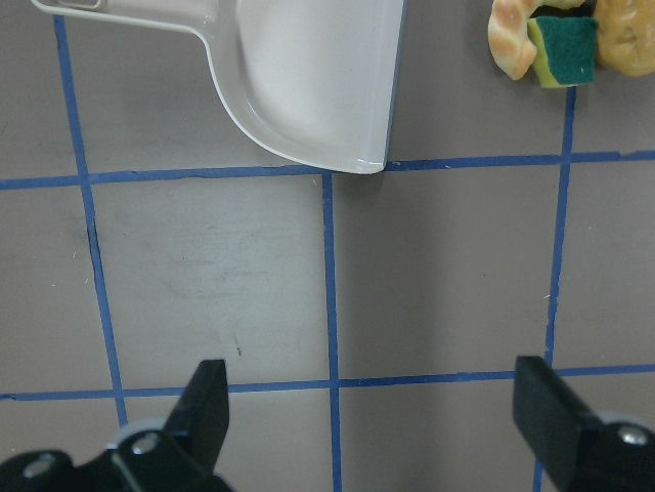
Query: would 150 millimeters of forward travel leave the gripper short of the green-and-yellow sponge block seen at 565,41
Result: Yes.
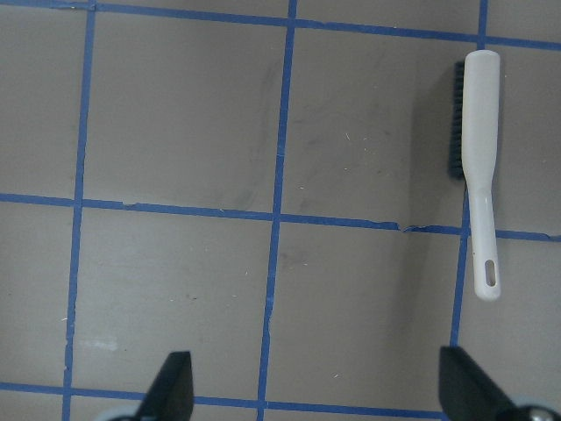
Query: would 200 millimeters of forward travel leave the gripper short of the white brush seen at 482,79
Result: Yes.
